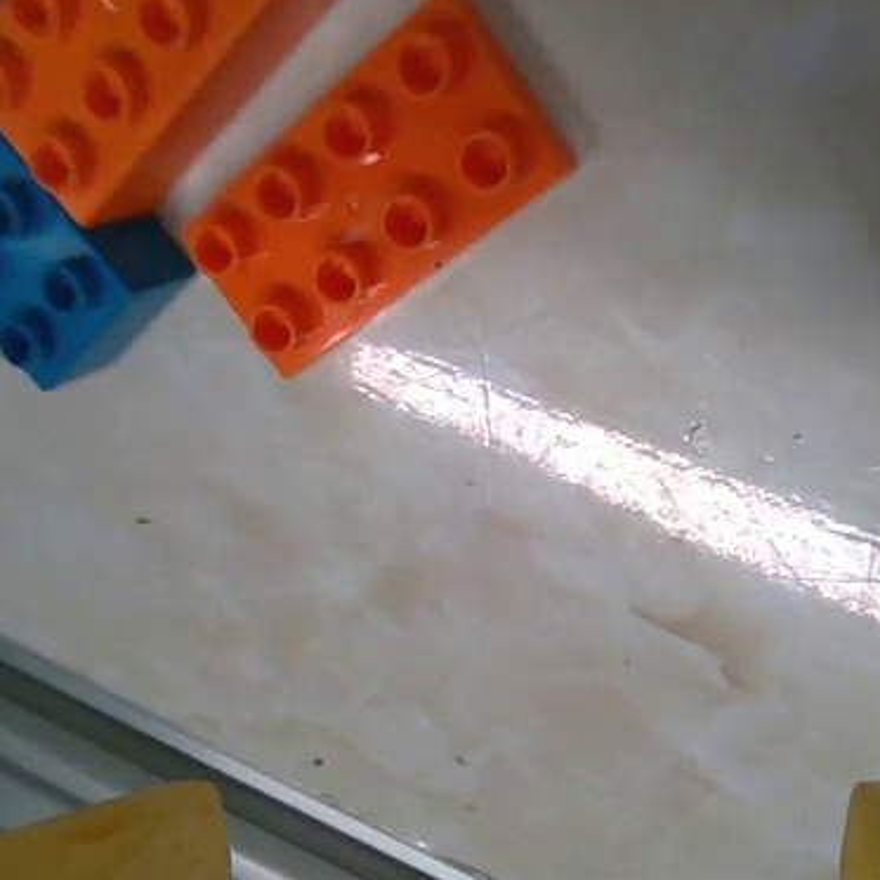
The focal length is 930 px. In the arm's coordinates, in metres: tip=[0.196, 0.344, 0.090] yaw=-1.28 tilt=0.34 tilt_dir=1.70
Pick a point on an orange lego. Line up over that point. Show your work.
Orange lego: at (142, 17)
Where the gripper would land: (679, 509)
Gap right in the picture: about -0.079 m
Gap up in the picture: about 0.079 m
Picture right, in the arm's axes = (cos(yaw), sin(yaw)) = (cos(-1.28), sin(-1.28)) = (0.287, -0.958)
Picture up, in the arm's axes = (-sin(yaw), cos(yaw)) = (0.958, 0.287)
Move = gap right * picture right + gap up * picture up = -0.079 * (0.287, -0.958) + 0.079 * (0.958, 0.287) = (0.053, 0.098) m
Goal = tip + move = (0.196, 0.344) + (0.053, 0.098) = (0.249, 0.442) m
Distance to move = sqrt(0.053^2 + 0.098^2) = 0.111 m
Lined up already (within 0.02 m)? 0.111 >= 0.02, so no
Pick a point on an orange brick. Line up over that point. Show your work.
Orange brick: at (430, 142)
Where the gripper would land: (679, 509)
Gap right in the picture: about -0.039 m
Gap up in the picture: about 0.062 m
Picture right, in the arm's axes = (cos(yaw), sin(yaw)) = (cos(-1.28), sin(-1.28)) = (0.287, -0.958)
Picture up, in the arm's axes = (-sin(yaw), cos(yaw)) = (0.958, 0.287)
Move = gap right * picture right + gap up * picture up = -0.039 * (0.287, -0.958) + 0.062 * (0.958, 0.287) = (0.048, 0.055) m
Goal = tip + move = (0.196, 0.344) + (0.048, 0.055) = (0.244, 0.399) m
Distance to move = sqrt(0.048^2 + 0.055^2) = 0.073 m
Lined up already (within 0.02 m)? 0.073 >= 0.02, so no
